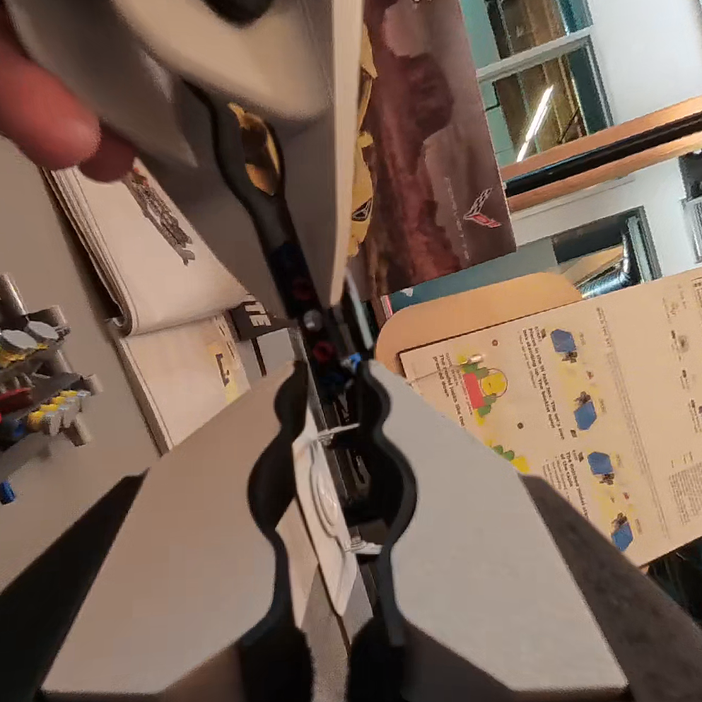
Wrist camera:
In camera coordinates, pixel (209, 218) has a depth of 141 mm.
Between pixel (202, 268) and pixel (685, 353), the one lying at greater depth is pixel (685, 353).
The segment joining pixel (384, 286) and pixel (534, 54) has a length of 4066 mm.
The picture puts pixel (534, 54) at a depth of 3982 mm.
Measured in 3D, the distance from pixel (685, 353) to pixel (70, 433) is 636 mm.
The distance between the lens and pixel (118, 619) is 67 mm.
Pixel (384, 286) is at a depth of 525 mm.
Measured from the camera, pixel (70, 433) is 232 mm away.
